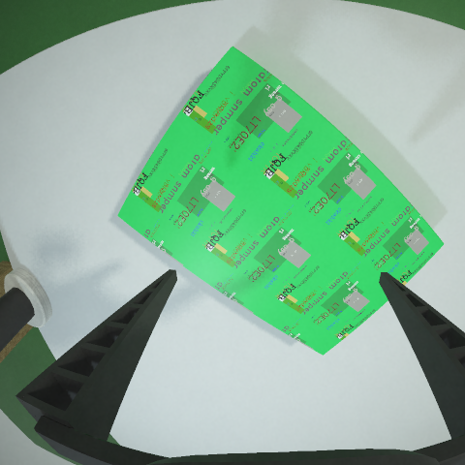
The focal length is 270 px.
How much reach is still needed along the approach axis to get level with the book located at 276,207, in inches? Approximately 2.6 in
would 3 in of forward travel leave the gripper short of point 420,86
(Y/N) Y
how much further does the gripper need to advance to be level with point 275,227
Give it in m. Approximately 0.066 m
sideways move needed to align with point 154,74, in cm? 10.2 cm left
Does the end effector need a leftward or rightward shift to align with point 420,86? Right
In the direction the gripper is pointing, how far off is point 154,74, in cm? Approximately 9.8 cm
